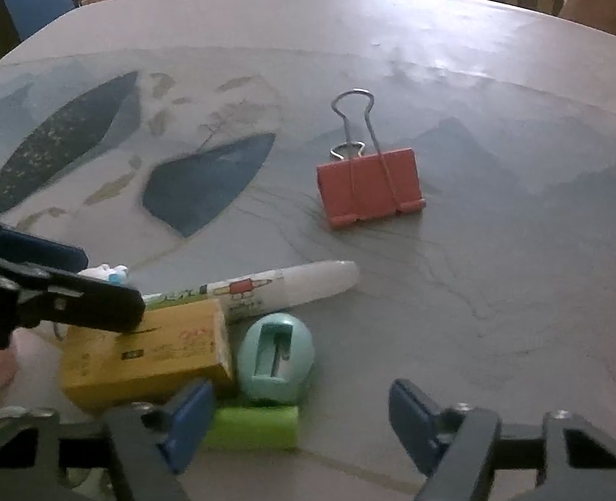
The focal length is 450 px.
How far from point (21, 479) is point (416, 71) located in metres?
0.326

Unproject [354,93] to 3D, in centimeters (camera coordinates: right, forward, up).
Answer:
(3.2, 29.4, 10.8)

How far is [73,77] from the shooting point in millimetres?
388

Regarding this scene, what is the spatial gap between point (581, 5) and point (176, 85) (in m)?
0.743

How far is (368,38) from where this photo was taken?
345 mm

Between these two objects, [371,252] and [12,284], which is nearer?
[12,284]

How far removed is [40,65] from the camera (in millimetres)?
436

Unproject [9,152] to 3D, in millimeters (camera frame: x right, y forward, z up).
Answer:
(-259, 323, 91)

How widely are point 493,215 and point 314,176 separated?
9.8cm

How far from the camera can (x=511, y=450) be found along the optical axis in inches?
3.15

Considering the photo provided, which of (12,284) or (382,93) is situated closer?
(12,284)

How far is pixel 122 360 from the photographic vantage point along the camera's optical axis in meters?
0.155

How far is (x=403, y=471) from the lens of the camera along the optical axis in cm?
14.7

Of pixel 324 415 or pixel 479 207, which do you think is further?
pixel 479 207

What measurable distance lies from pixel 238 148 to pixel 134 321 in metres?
0.147

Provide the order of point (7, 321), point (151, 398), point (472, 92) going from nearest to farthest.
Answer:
point (7, 321), point (151, 398), point (472, 92)

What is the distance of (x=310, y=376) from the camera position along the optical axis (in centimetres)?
17.4

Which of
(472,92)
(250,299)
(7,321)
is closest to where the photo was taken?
(7,321)

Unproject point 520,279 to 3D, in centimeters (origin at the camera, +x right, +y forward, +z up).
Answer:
(9.8, 19.1, -1.2)

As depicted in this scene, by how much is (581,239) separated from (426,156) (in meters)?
0.098

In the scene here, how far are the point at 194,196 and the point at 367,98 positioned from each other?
132 millimetres

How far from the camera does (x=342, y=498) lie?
0.471ft

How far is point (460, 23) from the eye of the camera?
1.162ft
